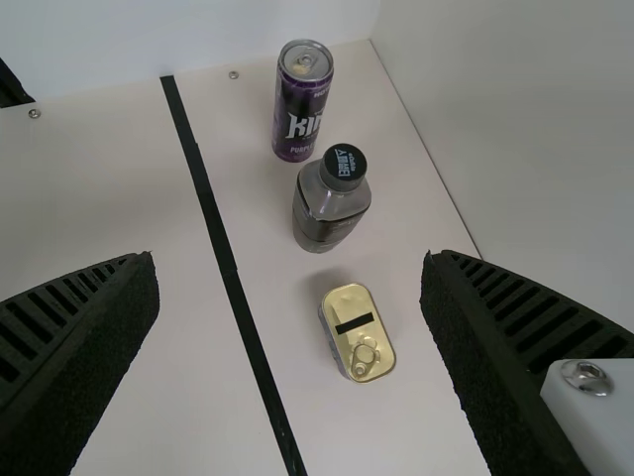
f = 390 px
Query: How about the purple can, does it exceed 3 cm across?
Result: yes
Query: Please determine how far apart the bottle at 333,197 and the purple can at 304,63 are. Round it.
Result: 14 cm
